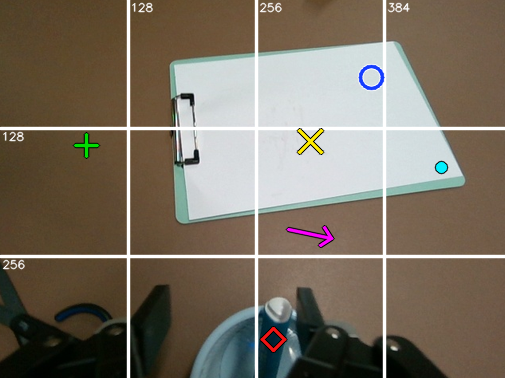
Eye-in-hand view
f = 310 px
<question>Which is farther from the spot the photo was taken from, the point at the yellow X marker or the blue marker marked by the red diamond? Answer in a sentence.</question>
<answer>The more distant is the point at the yellow X marker.</answer>
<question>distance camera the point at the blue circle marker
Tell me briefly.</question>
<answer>Maybe 39.0 cm.</answer>
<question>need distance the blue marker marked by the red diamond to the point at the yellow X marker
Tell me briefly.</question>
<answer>Estimated: 23.4 cm.</answer>
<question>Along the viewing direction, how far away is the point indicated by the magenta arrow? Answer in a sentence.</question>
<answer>Its depth is about 30.2 cm.</answer>
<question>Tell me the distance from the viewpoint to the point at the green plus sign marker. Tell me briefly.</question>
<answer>Approximately 34.5 cm.</answer>
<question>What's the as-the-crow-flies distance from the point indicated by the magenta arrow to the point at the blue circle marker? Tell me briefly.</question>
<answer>About 22.3 cm apart.</answer>
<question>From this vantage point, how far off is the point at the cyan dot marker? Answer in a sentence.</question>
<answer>The depth is 33.6 cm.</answer>
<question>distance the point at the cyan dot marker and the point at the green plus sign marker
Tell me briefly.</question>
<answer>Roughly 39.5 cm in a straight line.</answer>
